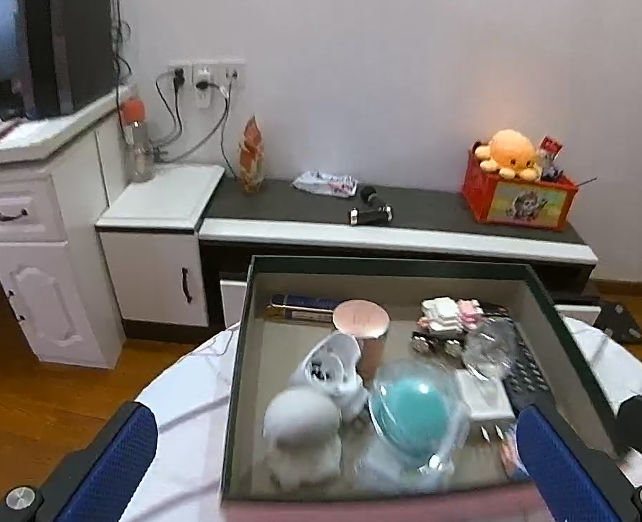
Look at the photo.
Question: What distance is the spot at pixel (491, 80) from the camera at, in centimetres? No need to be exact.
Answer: 123 centimeters

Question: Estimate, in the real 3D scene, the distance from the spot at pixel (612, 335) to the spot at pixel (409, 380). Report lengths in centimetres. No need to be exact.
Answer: 160 centimeters

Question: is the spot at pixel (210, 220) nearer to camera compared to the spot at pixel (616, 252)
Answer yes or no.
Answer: yes

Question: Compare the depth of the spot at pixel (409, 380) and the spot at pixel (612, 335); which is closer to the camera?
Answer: the spot at pixel (409, 380)

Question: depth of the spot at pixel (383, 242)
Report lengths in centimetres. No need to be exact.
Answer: 113 centimeters

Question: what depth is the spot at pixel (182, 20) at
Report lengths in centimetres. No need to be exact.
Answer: 114 centimeters

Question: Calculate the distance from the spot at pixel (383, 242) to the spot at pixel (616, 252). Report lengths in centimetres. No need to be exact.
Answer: 120 centimeters

